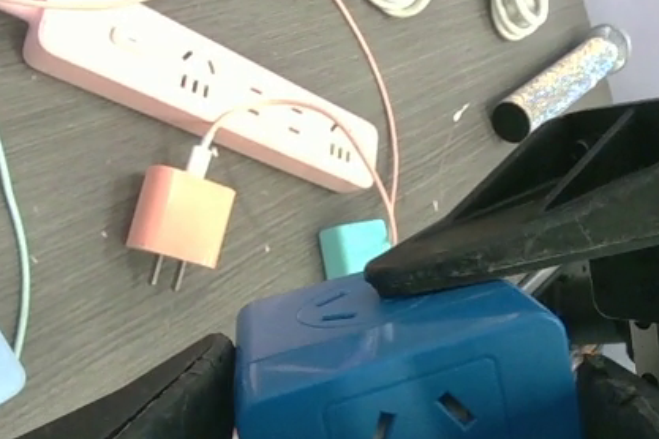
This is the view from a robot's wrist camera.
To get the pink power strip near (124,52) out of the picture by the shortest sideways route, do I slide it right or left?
left
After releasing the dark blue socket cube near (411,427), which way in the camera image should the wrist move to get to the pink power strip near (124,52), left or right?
left
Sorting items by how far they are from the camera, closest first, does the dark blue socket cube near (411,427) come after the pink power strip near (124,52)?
no
